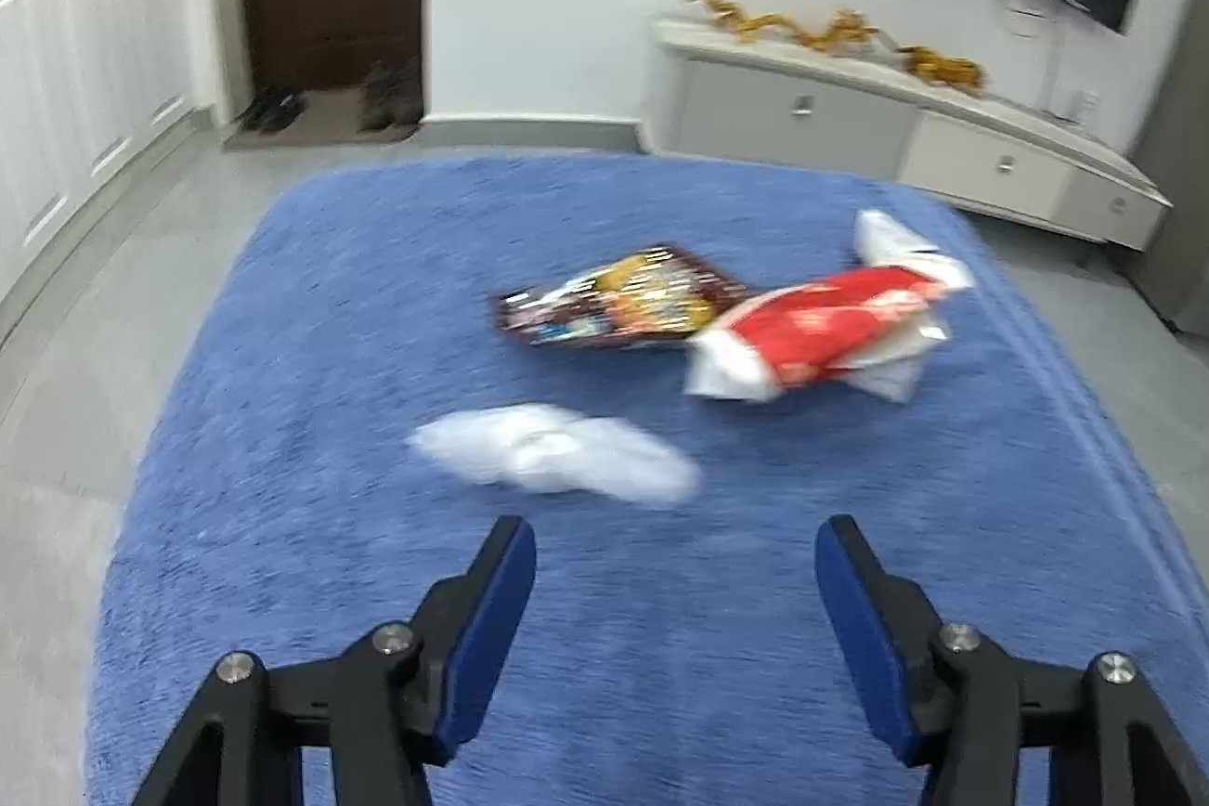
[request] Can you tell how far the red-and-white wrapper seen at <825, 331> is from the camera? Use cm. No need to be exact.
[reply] 24 cm.
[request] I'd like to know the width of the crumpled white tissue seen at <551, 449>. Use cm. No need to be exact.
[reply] 3 cm.
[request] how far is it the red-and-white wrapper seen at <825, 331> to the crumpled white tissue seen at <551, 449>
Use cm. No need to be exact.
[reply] 13 cm.
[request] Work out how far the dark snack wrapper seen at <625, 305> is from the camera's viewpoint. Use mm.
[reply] 302 mm.
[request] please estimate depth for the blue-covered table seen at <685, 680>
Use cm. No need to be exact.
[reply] 18 cm.
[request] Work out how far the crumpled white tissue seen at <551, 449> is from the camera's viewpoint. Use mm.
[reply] 209 mm.
